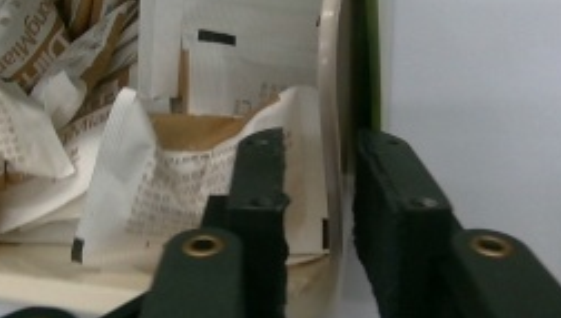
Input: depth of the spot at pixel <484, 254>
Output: It's 0.070 metres away.
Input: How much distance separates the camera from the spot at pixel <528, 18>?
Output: 0.205 metres or so.
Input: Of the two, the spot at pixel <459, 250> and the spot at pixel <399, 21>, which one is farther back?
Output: Probably the spot at pixel <399, 21>.
